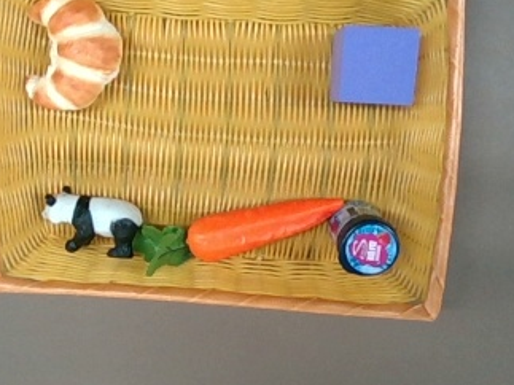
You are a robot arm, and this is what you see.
Jaw opening for the block at (376, 58)? (in centimeters) Return JSON. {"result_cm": 6.7}
how far away is the basket at (217, 120) from the camera in this shot
(in centimeters) Return JSON. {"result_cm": 56.2}
The block at (376, 58) — depth? (in centimeters) Return JSON. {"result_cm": 49.1}
